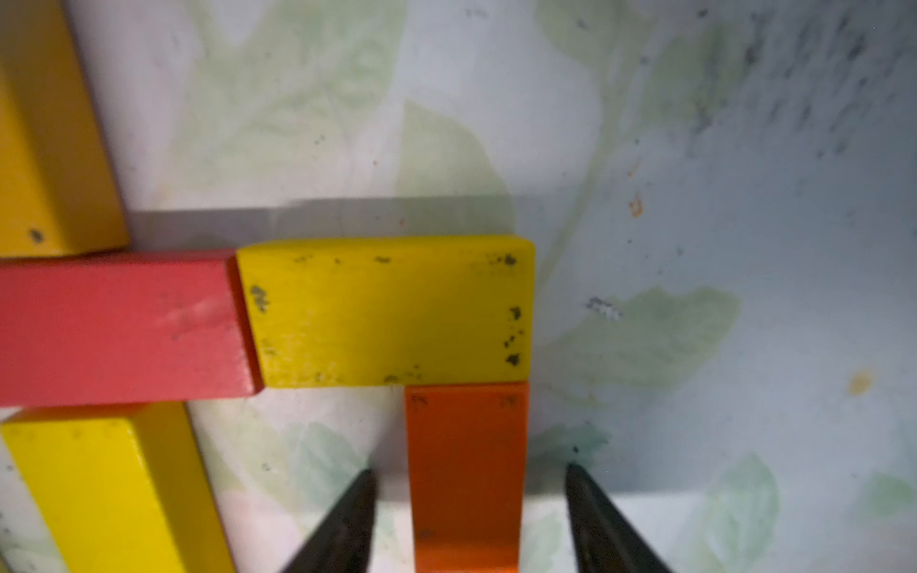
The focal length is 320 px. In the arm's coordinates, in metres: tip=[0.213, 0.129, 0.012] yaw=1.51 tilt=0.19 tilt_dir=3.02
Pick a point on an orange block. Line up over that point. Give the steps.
Orange block: at (466, 496)
Spot straight below the gripper: (475, 477)
Error right in the image ≈ -0.003 m
Error up in the image ≈ 0.008 m (as if seen from straight overhead; perspective puts the point's pixel below the landing spot)
Image right, in the arm's axes = (cos(yaw), sin(yaw)) = (cos(1.51), sin(1.51)) = (0.061, 0.998)
Image up, in the arm's axes = (-sin(yaw), cos(yaw)) = (-0.998, 0.061)
Move = error right × image right + error up × image up = -0.003 × (0.061, 0.998) + 0.008 × (-0.998, 0.061) = (-0.008, -0.003) m
Target = tip + move = (0.213, 0.129) + (-0.008, -0.003) = (0.205, 0.126) m
Length of the move = √((-0.008)² + (-0.003)²) = 0.009 m
Lined up before the move (within 0.02 m)? 0.009 < 0.02, so yes
